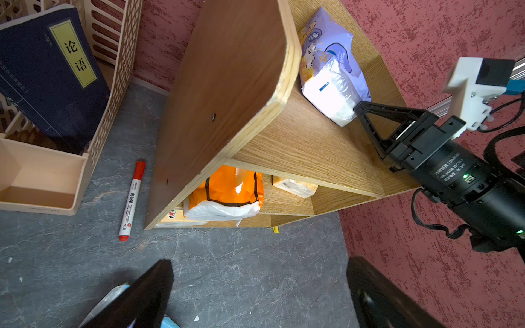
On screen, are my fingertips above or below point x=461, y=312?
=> above
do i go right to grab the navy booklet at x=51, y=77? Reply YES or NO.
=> NO
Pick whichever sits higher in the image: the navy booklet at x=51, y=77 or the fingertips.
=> the navy booklet at x=51, y=77
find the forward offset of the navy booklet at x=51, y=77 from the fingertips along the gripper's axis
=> 22.6 centimetres
